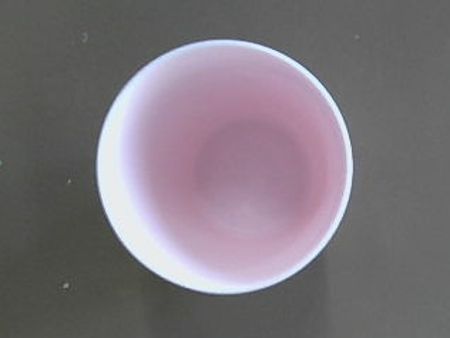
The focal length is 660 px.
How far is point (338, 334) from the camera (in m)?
0.280
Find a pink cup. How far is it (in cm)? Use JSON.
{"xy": [224, 157], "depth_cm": 27.7}
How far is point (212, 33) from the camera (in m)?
0.277
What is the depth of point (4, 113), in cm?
28.4
